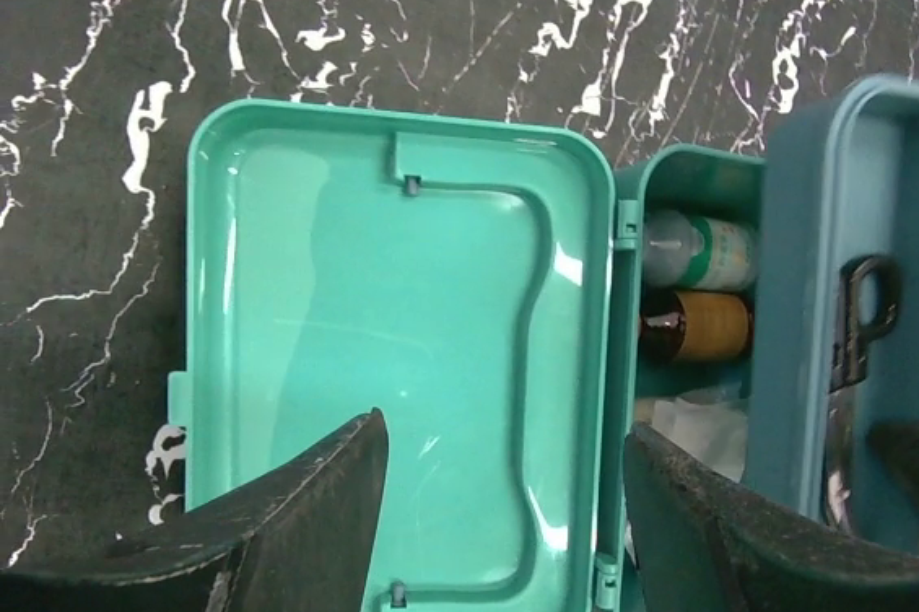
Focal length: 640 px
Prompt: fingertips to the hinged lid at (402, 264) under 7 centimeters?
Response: Nope.

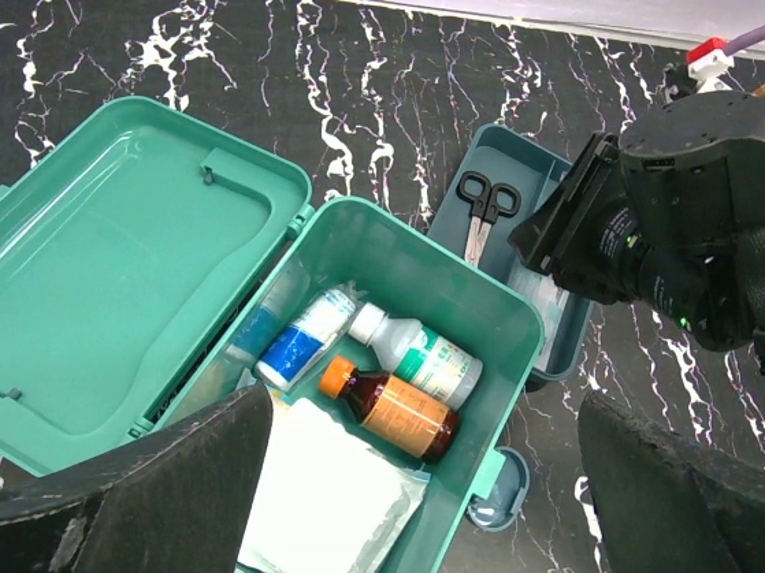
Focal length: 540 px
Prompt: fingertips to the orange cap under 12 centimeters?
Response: Nope.

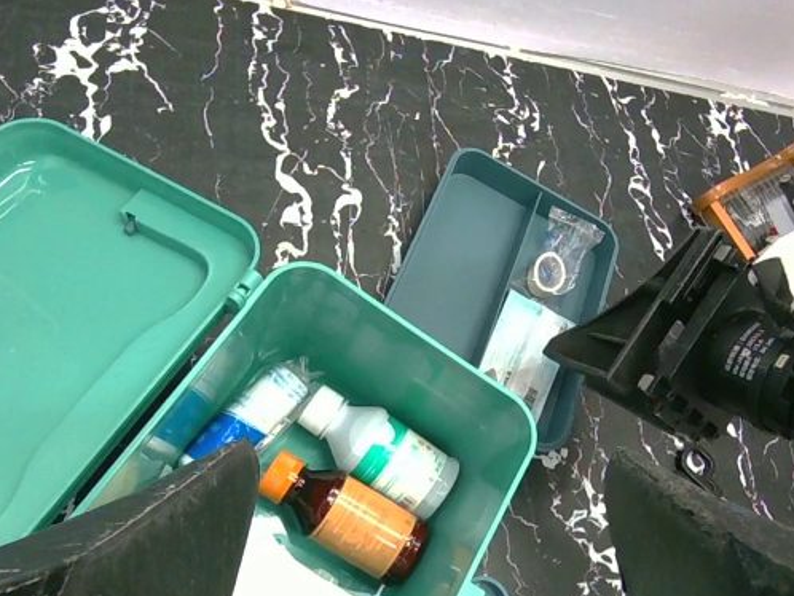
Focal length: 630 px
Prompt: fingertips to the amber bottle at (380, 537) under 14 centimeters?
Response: Nope.

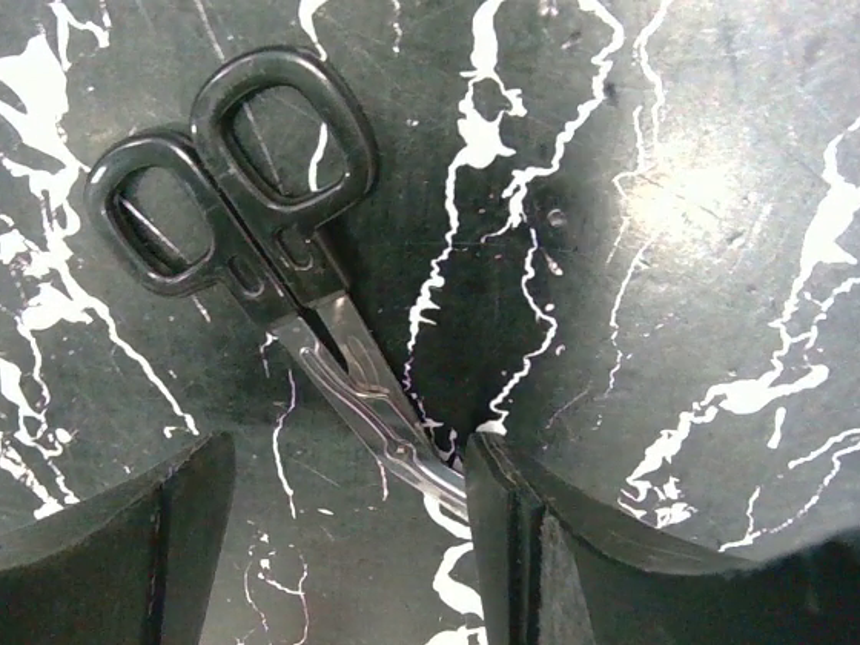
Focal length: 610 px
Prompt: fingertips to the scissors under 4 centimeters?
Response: Nope.

